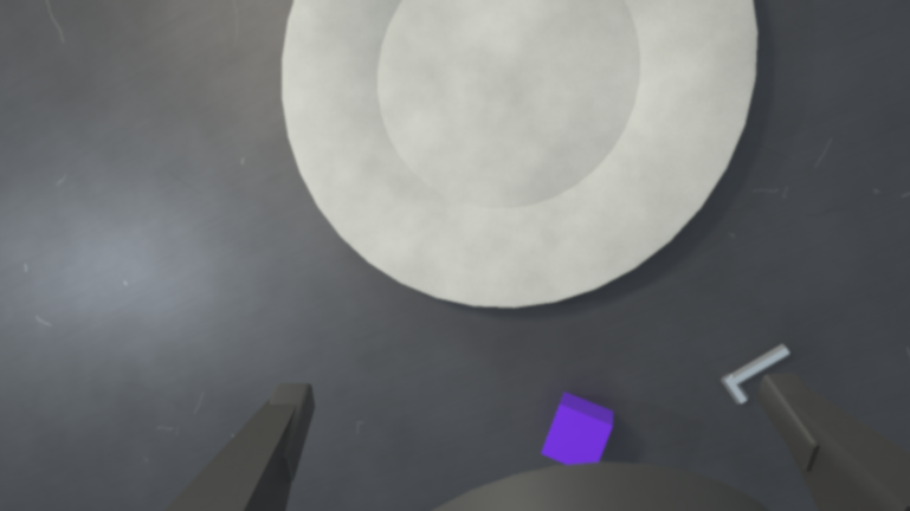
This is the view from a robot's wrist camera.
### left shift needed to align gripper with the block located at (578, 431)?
No

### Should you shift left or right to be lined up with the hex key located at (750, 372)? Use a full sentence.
Compared with the jaws, the hex key located at (750, 372) is off to the right.

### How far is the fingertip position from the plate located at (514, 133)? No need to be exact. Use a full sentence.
The gap from the gripper tips to the plate located at (514, 133) is around 22 centimetres.

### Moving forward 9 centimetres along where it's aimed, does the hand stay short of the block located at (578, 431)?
Yes

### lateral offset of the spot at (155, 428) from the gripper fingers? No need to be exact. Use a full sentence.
Laterally, the spot at (155, 428) lies away from the gripper tips by 22 centimetres left.

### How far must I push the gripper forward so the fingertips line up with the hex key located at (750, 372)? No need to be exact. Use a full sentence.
The approach-axis offset between the TCP and the hex key located at (750, 372) is 14 centimetres.

